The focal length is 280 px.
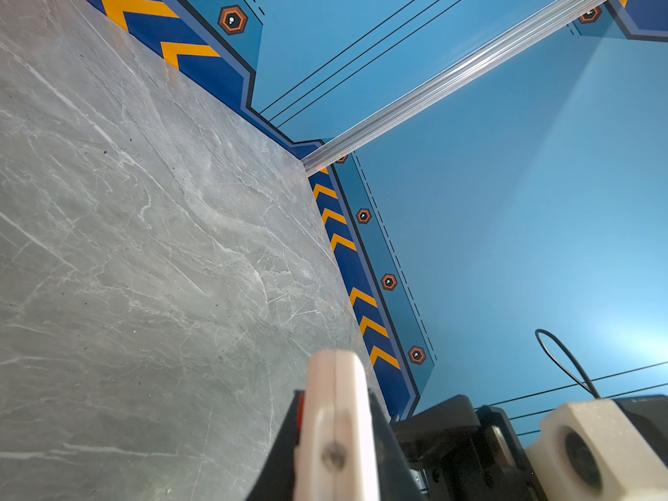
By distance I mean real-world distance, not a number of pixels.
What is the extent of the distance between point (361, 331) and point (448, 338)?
0.748ft

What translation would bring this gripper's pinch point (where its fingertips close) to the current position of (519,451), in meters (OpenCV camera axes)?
(0.112, 0.063, 0.074)

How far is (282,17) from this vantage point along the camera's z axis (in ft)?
1.528

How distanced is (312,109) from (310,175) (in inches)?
8.89

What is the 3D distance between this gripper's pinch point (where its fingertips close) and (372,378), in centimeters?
67.8

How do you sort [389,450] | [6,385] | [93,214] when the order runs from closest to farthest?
[389,450]
[6,385]
[93,214]

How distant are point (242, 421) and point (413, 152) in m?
0.728

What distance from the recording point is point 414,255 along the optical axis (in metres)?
0.781

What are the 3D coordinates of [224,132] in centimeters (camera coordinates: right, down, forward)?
(-19.9, -20.1, 50.8)

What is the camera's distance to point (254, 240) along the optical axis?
1.521 ft

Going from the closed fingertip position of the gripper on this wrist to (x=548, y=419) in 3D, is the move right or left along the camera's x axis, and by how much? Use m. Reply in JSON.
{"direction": "right", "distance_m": 0.103}

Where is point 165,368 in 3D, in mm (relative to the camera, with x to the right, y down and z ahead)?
(-155, 101, 261)

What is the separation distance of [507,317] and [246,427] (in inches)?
25.48

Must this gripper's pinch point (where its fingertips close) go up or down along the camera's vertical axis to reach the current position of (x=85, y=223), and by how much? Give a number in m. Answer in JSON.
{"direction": "up", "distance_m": 0.071}

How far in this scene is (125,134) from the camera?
314 mm

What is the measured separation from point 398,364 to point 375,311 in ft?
0.481

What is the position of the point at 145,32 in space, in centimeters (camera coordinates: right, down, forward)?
(-27.9, -30.3, 41.2)

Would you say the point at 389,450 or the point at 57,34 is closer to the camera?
the point at 389,450

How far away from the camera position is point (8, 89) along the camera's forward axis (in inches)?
8.96

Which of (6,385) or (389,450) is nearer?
(389,450)

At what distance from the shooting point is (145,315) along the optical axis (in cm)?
26.2

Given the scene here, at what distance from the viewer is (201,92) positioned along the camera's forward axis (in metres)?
0.490

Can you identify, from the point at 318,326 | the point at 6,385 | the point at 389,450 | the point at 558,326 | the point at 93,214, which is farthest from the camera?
the point at 558,326

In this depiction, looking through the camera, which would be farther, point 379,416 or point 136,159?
point 136,159

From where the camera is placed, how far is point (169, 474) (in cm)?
23.3

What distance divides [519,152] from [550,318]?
38.4 cm

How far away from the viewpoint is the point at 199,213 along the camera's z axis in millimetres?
373
